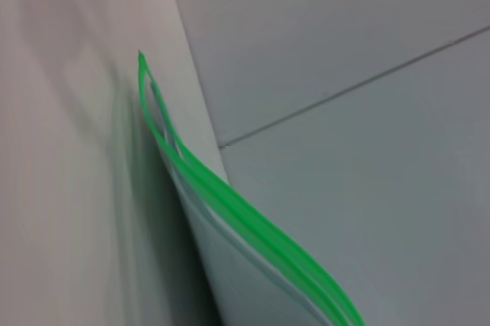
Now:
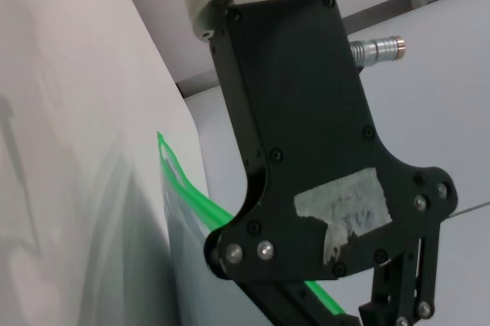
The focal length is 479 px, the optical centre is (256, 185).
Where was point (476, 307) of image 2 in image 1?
[464, 135]
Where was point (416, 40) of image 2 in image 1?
out of view
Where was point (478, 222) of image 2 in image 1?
[468, 54]
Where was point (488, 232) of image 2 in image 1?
[478, 62]
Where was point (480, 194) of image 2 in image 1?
[470, 25]
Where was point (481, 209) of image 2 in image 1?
[471, 41]
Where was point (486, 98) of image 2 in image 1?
out of view
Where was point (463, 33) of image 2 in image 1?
out of view
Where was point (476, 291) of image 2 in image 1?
[464, 121]
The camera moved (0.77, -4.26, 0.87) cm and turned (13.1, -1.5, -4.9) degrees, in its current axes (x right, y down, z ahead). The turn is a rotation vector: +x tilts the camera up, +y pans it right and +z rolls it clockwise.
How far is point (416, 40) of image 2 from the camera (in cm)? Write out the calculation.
In image 1: out of view, so can't triangulate
Estimated depth ~ 73.6 cm
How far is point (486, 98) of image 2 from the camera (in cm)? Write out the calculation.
In image 1: out of view, so can't triangulate
Estimated depth ~ 64.2 cm
